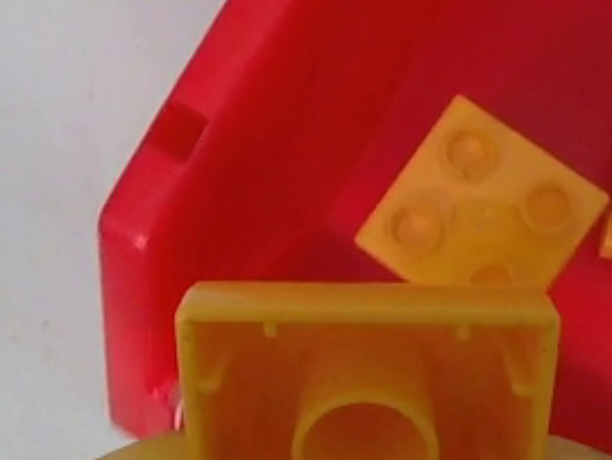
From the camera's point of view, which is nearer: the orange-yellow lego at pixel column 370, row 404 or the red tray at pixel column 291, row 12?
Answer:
The orange-yellow lego
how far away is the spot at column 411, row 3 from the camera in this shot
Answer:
~172 mm
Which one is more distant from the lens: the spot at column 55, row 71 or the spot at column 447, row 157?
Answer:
The spot at column 55, row 71
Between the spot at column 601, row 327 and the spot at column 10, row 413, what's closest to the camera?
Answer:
The spot at column 601, row 327
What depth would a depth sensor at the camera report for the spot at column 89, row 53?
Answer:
~213 mm
